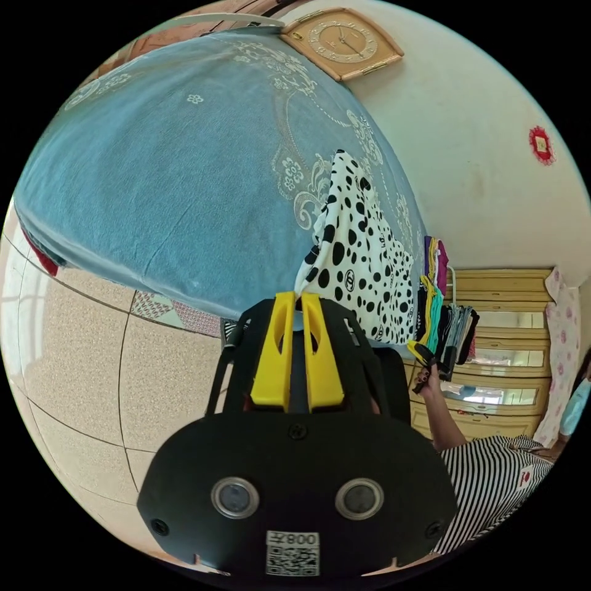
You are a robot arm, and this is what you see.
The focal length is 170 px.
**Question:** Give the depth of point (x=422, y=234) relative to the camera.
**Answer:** roughly 1122 millimeters

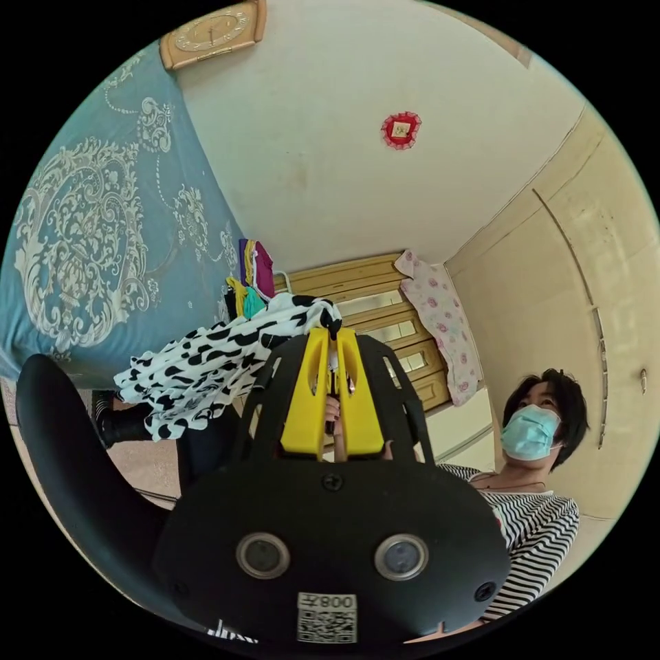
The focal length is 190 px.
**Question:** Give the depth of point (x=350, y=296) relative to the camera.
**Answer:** roughly 2260 millimeters

